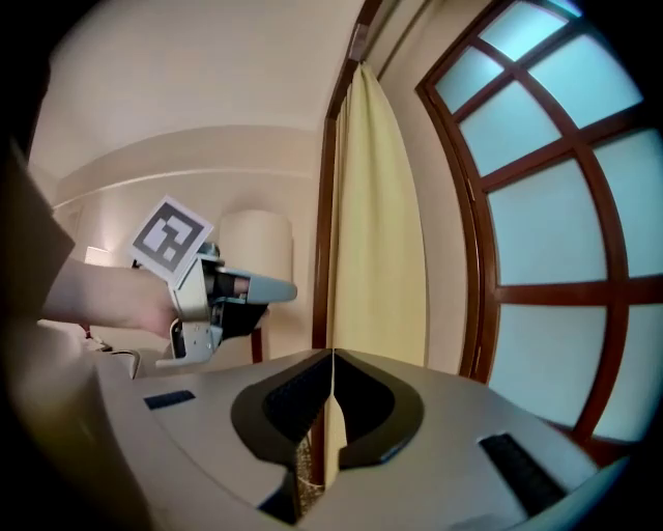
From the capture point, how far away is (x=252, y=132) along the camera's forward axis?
44.05 inches

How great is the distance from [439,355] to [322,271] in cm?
46.7

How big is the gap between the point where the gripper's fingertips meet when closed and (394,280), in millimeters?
258

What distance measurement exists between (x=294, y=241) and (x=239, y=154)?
3.256 feet

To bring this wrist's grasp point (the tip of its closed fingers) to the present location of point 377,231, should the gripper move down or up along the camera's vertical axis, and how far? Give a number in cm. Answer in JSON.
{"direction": "up", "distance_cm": 13.7}

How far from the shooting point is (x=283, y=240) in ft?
2.610

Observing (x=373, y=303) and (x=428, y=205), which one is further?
(x=428, y=205)

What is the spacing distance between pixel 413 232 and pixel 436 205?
16.9 cm

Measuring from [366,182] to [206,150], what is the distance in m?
1.685

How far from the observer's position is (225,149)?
3.446ft

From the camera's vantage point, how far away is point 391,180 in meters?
0.346

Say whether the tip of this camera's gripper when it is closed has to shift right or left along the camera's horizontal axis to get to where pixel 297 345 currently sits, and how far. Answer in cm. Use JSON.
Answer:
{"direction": "left", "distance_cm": 23.8}

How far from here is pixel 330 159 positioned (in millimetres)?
621

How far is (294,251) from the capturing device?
111.7 centimetres

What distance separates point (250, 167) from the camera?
3.636ft

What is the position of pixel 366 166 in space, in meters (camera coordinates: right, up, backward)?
(0.081, 0.256, -0.343)

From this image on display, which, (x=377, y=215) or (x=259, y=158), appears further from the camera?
(x=259, y=158)

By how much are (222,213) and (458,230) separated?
54.71 inches

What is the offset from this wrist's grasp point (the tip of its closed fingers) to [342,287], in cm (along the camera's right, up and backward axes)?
(2.5, 1.6, -21.3)

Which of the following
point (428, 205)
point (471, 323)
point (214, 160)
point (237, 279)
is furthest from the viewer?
point (214, 160)

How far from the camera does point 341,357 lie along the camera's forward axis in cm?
9.3

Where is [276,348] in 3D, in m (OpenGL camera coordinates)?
(-0.387, -0.534, -0.956)

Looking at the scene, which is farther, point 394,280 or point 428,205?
point 428,205

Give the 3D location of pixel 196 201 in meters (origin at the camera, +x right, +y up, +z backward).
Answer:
(-1.096, 0.546, -0.954)

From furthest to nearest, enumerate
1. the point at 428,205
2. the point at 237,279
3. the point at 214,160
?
the point at 214,160, the point at 428,205, the point at 237,279

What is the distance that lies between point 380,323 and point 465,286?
226mm

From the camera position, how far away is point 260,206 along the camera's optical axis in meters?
1.102
